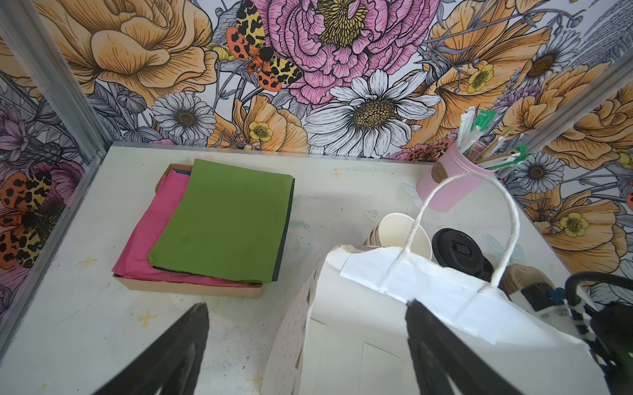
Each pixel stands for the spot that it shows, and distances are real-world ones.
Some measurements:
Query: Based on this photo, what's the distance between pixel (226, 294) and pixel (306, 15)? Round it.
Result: 47 cm
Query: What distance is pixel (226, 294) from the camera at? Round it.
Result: 36 cm
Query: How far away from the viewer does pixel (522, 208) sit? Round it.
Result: 74 cm
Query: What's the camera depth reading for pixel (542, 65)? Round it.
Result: 53 cm
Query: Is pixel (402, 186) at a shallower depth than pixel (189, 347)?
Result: no
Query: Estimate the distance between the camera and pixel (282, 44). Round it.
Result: 42 cm
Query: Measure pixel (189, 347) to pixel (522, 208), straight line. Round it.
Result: 101 cm
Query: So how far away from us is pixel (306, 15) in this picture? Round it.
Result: 39 cm
